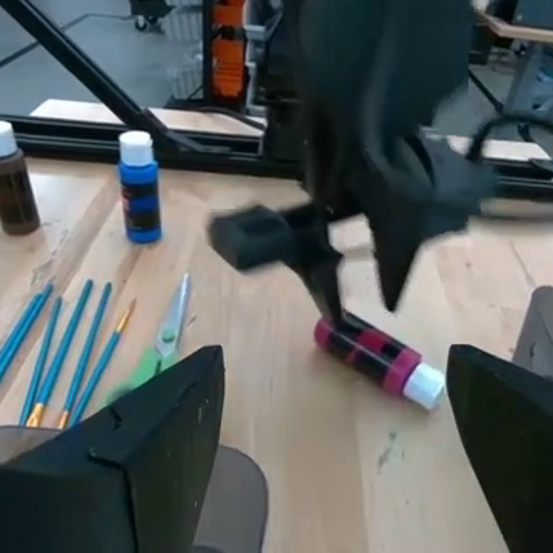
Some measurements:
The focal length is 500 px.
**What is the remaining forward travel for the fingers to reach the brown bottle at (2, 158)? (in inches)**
13.0 in

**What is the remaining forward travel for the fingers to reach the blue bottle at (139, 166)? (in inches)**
13.1 in

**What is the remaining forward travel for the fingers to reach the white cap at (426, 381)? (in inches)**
7.6 in

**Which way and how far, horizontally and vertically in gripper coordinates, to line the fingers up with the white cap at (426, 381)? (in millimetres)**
82 mm to the right, 126 mm down

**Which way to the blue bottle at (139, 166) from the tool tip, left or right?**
left

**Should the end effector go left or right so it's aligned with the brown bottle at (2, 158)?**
left

